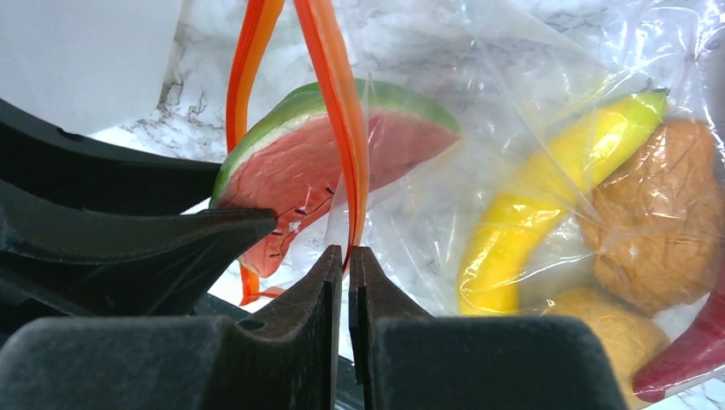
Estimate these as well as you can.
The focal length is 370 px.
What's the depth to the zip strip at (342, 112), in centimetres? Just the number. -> 12.9
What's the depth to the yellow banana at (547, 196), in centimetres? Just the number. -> 18.2
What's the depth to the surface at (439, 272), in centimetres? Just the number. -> 25.0
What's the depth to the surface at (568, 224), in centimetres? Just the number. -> 18.2
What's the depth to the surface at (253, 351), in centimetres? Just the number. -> 4.2
